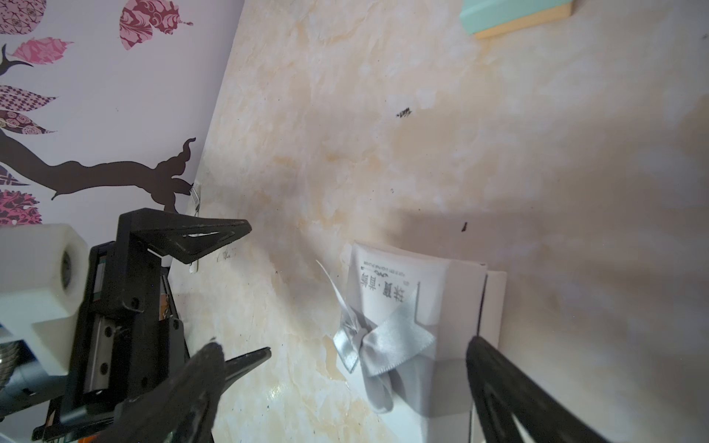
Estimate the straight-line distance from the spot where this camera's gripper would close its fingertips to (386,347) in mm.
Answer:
25

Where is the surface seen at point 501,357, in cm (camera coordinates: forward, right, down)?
(8.5, 5.4, 4.6)

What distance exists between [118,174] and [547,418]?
745 mm

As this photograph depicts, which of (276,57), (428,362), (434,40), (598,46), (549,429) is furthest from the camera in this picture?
(276,57)

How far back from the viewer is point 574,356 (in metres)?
0.112

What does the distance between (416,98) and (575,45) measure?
92 mm

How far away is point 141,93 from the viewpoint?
53.5cm

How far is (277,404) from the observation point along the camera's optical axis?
24.5 centimetres

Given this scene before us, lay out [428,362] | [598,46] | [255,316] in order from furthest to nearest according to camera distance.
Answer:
[255,316] > [598,46] > [428,362]

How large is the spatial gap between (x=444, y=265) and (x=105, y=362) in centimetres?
20.6

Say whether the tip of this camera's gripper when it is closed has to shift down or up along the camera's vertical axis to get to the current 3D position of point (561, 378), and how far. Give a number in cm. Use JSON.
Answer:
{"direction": "down", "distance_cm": 2.0}

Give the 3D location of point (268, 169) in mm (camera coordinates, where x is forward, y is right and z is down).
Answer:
(344, -106, -56)

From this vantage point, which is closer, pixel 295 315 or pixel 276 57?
pixel 295 315

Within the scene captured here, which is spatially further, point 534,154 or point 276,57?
point 276,57

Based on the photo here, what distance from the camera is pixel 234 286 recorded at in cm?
35.4

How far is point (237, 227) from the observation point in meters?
0.217

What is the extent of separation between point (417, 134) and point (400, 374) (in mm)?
148

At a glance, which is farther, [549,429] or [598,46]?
[598,46]

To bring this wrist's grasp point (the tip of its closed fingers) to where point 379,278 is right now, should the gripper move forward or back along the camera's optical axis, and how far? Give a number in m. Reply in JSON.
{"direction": "forward", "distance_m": 0.033}

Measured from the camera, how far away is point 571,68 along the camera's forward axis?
130 millimetres

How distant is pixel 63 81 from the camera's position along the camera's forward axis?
0.462 meters

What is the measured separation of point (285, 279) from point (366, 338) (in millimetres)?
169

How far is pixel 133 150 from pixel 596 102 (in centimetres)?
73.9

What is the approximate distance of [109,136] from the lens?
20.61 inches

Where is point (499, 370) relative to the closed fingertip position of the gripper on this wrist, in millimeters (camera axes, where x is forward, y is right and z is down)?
(-13, 51, -2)

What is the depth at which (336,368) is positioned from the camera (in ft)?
0.667

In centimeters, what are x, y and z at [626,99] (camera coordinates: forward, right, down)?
(11.4, 13.0, -4.8)
